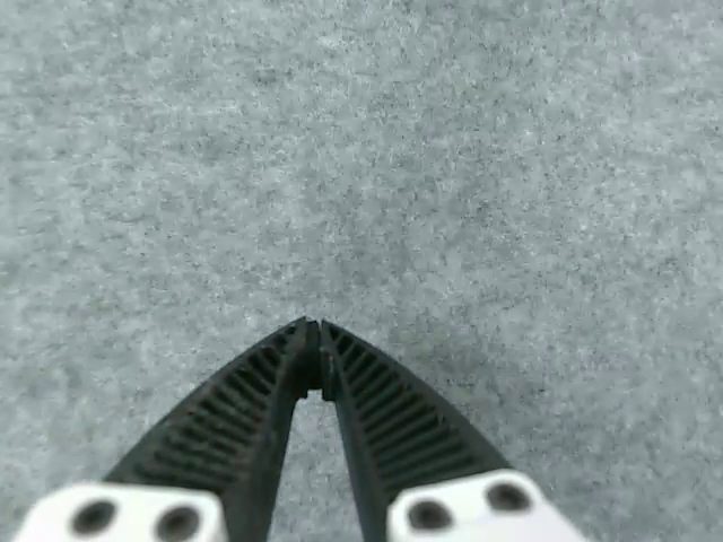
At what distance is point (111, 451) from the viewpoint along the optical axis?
15.0 cm

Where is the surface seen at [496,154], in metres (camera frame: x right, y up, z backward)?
(0.049, 0.038, -0.177)

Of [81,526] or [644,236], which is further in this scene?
[644,236]

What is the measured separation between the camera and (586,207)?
0.18 m

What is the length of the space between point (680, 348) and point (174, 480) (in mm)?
170

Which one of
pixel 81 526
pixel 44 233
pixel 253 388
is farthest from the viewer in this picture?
pixel 44 233

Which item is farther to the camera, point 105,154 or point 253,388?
point 105,154

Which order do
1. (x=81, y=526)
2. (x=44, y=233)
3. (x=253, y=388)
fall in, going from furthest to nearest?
(x=44, y=233)
(x=253, y=388)
(x=81, y=526)

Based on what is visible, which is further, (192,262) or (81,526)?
(192,262)

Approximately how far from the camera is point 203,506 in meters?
0.07

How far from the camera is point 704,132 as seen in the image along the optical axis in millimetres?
188

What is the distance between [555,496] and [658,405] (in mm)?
47

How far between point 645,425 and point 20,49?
23.6 cm

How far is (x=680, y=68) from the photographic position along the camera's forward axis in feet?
0.62

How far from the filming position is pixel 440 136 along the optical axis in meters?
0.18

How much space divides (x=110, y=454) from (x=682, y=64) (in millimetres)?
236

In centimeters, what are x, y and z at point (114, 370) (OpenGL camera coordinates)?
(-7.1, -3.2, -15.2)

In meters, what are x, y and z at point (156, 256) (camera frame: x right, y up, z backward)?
(-0.061, 0.002, -0.158)

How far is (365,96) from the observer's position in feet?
0.57

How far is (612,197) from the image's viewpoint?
0.18 metres

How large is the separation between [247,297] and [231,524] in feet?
0.30

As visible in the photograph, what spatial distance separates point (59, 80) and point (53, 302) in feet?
0.23

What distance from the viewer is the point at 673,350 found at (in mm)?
177
